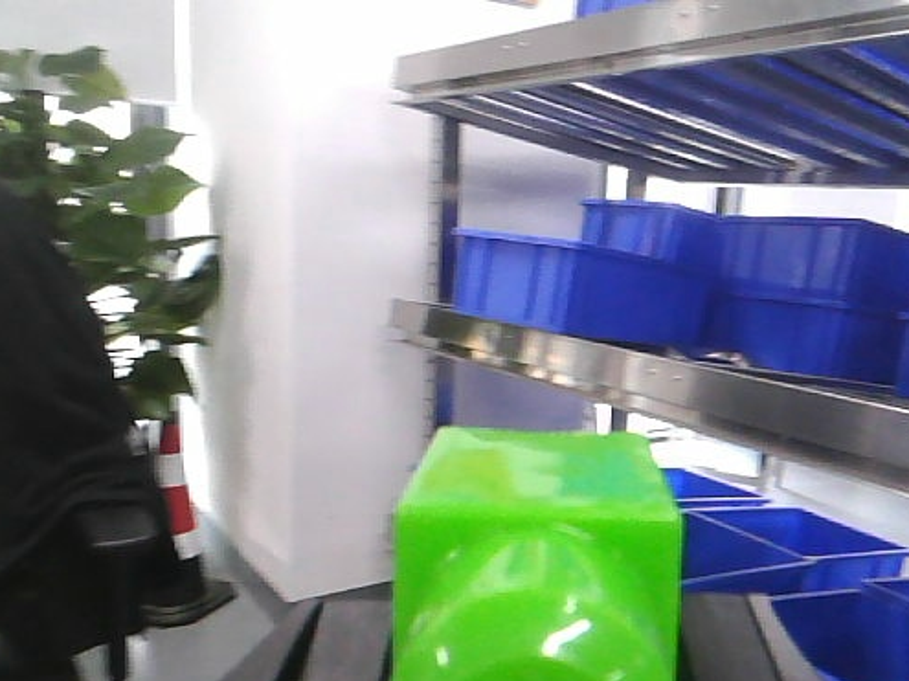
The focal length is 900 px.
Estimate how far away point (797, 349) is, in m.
1.92
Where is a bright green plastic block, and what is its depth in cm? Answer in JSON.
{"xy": [538, 514], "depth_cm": 9.1}
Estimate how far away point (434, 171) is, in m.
2.27
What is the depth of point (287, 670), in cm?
9.5
